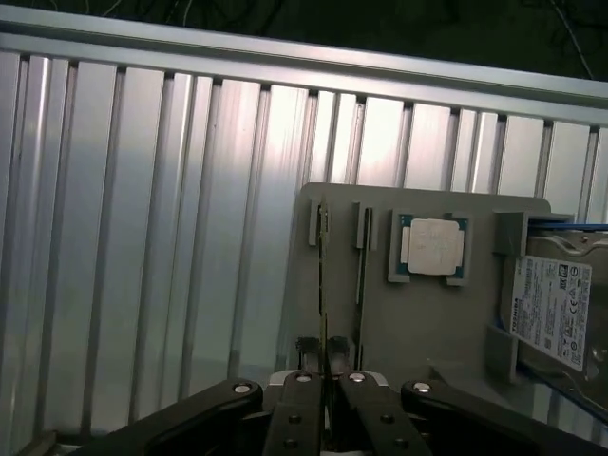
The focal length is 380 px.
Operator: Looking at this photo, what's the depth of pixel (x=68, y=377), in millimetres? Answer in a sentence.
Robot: The range from the camera to pixel (x=68, y=377) is 308 millimetres.
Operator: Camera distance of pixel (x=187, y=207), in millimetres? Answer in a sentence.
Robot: Pixel (x=187, y=207) lies at roughly 308 millimetres from the camera.
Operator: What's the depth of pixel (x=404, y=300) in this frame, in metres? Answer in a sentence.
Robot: Pixel (x=404, y=300) lies at roughly 0.304 metres from the camera.
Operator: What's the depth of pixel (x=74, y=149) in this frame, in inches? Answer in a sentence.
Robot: From the lens, pixel (x=74, y=149) is about 12.1 inches away.
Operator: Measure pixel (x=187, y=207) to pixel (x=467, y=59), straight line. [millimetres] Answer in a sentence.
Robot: A straight line from pixel (x=187, y=207) to pixel (x=467, y=59) would be 1128 millimetres long.
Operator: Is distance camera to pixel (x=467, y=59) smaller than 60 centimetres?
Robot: no
